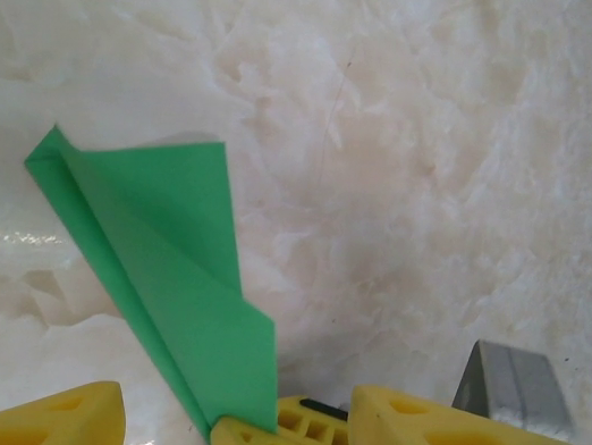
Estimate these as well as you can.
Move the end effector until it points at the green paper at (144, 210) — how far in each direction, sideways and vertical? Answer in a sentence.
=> The end effector points straight at the green paper at (144, 210) after shifting 3.7 cm left and 0.6 cm up.
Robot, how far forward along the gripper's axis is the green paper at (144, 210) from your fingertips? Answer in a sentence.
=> The along-axis distance from the fingertips to the green paper at (144, 210) works out to 9.3 cm.
